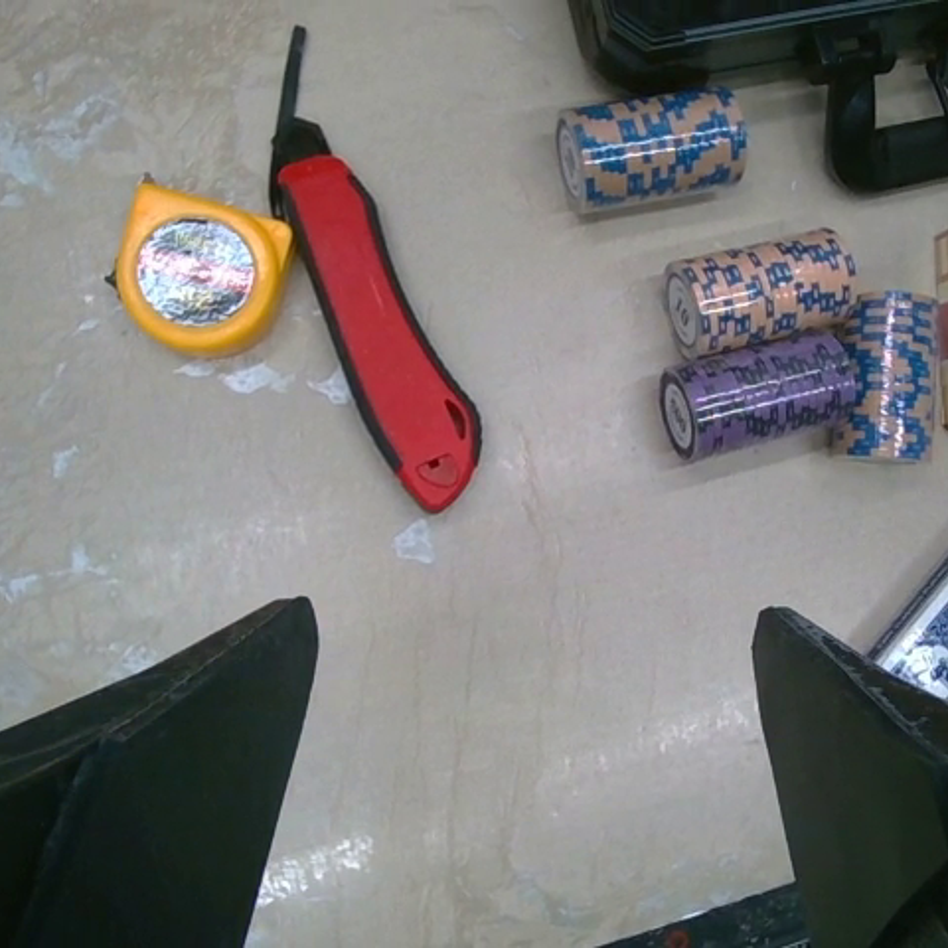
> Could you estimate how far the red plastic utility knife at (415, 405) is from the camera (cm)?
32.0 cm
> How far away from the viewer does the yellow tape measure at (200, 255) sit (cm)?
30.7 cm
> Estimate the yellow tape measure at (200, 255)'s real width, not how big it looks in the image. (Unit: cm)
5.7 cm
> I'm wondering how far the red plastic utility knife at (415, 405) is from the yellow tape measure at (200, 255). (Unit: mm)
94 mm
